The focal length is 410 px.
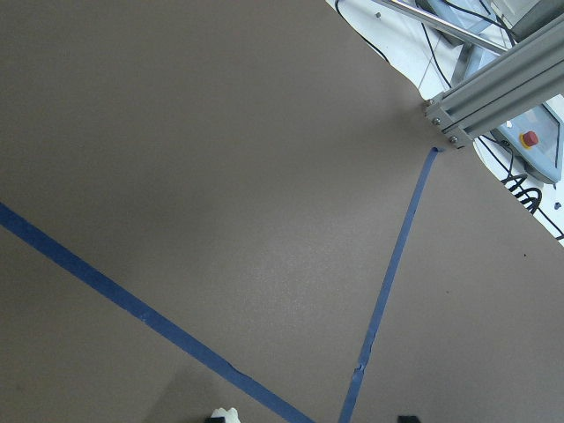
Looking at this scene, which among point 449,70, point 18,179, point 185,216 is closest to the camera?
point 18,179

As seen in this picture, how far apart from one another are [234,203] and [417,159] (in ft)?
0.802

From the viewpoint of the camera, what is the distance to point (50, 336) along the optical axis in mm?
227

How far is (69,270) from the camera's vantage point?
24.3 centimetres

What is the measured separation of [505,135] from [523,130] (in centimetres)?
6.5

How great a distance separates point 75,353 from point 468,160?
475 mm

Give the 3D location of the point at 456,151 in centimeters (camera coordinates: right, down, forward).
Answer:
(21.6, -7.8, 50.8)

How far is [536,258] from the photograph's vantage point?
529 millimetres

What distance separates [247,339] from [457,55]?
30.84 inches

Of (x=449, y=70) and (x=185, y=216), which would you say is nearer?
(x=185, y=216)

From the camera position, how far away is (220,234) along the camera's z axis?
0.303m

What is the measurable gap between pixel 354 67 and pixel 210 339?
0.335 meters

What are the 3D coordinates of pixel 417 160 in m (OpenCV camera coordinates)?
(0.152, -0.060, 0.462)

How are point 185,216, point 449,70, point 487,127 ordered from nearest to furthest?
point 185,216 < point 487,127 < point 449,70

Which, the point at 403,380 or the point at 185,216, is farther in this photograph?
the point at 403,380

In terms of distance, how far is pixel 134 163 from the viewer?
286 mm

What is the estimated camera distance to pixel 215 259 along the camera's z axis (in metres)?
0.294

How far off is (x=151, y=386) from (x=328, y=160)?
9.55 inches

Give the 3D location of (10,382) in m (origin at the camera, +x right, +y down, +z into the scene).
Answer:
(-0.141, 0.088, 0.211)

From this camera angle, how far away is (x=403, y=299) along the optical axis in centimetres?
37.9

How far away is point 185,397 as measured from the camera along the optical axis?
25.3 centimetres

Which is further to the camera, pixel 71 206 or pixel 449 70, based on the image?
pixel 449 70

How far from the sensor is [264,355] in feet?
0.950
